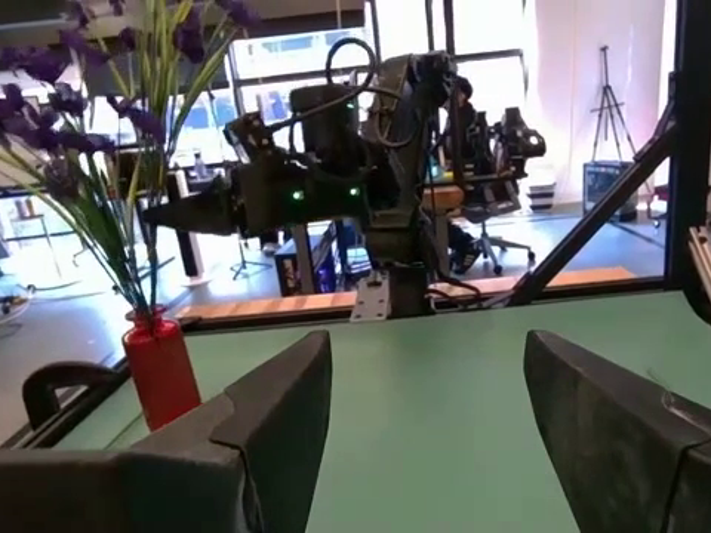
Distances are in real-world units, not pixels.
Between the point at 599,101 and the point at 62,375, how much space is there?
5.11 metres

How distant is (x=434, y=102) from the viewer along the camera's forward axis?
0.63 meters

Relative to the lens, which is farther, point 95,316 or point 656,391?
point 95,316

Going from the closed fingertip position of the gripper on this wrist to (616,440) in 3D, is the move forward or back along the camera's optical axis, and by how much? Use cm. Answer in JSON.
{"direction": "back", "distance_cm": 4.0}

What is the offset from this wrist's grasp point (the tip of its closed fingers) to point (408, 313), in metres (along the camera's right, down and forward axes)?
(0.057, 0.044, 0.553)

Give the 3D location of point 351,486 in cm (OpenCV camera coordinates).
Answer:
(-0.2, 17.3, 37.6)

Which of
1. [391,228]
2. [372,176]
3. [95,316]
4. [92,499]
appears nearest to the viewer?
[92,499]

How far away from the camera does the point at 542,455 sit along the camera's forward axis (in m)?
0.38

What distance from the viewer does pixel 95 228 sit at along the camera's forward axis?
394mm

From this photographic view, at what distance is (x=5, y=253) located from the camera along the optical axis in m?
4.09

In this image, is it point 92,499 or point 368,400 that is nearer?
point 92,499

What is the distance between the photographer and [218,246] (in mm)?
3989

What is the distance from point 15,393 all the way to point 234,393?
10.248ft

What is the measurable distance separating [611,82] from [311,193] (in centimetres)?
501.9

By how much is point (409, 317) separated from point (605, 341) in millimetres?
250

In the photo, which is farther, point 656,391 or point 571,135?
point 571,135

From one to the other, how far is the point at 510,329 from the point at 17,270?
464.1 cm

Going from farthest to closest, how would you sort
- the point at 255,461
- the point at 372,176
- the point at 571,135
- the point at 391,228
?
1. the point at 571,135
2. the point at 391,228
3. the point at 372,176
4. the point at 255,461

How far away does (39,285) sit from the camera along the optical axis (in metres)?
4.09

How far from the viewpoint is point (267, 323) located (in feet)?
2.35

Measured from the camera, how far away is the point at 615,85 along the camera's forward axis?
446.9cm

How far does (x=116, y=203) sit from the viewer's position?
39.2 cm

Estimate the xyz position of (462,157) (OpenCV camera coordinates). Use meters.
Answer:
(0.464, -0.468, 2.043)

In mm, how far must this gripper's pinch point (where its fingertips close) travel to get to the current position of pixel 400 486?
301

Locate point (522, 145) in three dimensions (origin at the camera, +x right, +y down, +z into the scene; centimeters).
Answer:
(76.1, -55.0, 214.6)

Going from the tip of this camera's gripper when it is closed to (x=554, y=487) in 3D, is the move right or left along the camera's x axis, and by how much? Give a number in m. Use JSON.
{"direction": "right", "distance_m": 0.131}

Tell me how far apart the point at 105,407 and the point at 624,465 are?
591mm
